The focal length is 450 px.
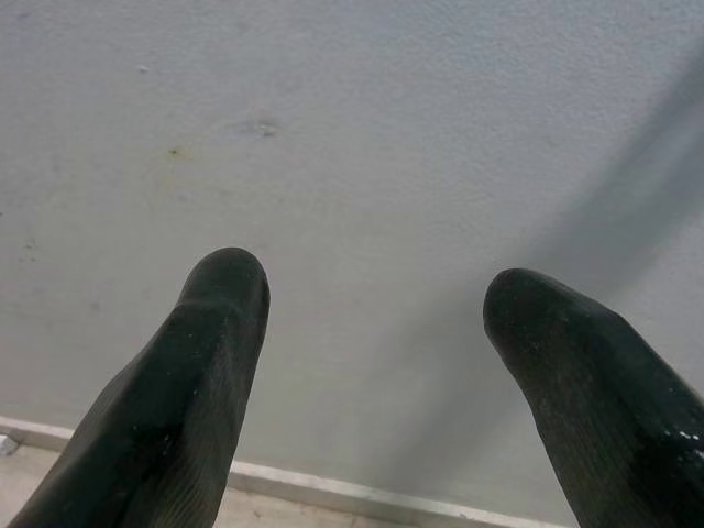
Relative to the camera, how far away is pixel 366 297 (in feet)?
1.38

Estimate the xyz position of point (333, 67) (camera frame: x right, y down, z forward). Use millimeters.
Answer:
(-15, -128, 286)

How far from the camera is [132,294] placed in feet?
1.60

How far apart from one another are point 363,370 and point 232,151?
0.901 feet

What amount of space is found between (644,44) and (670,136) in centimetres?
6.2

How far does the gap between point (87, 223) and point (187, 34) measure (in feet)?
0.77

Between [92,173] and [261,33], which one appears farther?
[92,173]

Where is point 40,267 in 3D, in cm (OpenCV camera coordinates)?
(-35.1, 0.1, 49.1)

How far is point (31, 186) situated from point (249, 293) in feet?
1.43

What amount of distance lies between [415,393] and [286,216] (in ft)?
0.85

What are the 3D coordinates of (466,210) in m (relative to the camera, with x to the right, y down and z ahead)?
(0.084, -0.042, 0.338)

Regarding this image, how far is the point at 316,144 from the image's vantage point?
1.069 feet

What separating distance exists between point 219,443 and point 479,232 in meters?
0.31

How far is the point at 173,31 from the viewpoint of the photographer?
289 millimetres

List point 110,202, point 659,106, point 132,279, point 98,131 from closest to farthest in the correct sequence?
point 659,106 → point 98,131 → point 110,202 → point 132,279

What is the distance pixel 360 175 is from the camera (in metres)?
0.34

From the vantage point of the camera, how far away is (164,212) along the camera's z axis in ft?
1.31

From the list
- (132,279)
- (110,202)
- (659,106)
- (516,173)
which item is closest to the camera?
(659,106)

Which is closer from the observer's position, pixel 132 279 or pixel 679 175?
pixel 679 175

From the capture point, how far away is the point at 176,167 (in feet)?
1.19

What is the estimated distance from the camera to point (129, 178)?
15.02 inches

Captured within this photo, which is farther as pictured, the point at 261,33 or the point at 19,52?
the point at 19,52

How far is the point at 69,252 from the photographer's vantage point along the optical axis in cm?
46.3
